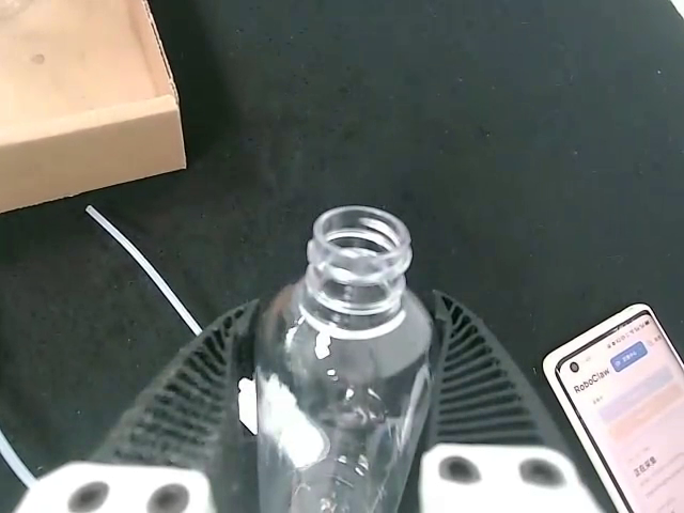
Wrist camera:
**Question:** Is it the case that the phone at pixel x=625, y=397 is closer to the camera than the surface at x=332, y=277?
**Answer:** No

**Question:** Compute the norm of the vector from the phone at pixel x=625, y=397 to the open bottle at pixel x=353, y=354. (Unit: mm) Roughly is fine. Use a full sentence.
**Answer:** The distance separating the phone at pixel x=625, y=397 and the open bottle at pixel x=353, y=354 is roughly 198 mm.

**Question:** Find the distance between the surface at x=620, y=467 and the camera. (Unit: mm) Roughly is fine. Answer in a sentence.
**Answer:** The distance between the camera and the surface at x=620, y=467 comes out to 229 mm.

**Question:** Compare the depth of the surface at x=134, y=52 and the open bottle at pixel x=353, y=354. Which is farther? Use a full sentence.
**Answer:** Of the surface at x=134, y=52 and the open bottle at pixel x=353, y=354, the camera is farther from the surface at x=134, y=52.

